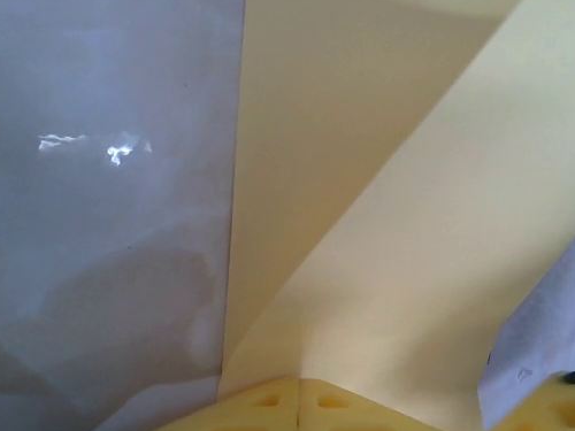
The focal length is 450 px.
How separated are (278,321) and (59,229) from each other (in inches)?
1.67

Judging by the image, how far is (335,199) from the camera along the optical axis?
0.088 meters

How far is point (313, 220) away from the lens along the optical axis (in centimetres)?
8.5

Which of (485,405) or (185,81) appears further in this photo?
(485,405)

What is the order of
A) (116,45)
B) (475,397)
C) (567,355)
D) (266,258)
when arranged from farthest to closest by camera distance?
1. (567,355)
2. (475,397)
3. (266,258)
4. (116,45)

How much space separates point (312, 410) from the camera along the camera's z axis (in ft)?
0.240

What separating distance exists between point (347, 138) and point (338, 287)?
30mm

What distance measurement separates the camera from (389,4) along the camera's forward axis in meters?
0.087

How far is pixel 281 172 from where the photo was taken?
3.11 inches

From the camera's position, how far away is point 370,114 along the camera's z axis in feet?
0.292

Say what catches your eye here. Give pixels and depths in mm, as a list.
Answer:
- paper (395, 186): 98 mm

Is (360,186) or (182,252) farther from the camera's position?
(360,186)

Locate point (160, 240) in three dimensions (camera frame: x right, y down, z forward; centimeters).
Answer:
(-1.9, 0.4, 6.8)

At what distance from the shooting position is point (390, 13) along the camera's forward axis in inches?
3.44

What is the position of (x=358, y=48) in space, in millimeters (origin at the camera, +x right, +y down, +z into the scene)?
(13, -31, 84)

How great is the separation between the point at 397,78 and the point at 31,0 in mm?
64

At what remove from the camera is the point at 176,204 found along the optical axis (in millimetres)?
69

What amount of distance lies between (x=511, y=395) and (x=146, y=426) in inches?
5.76
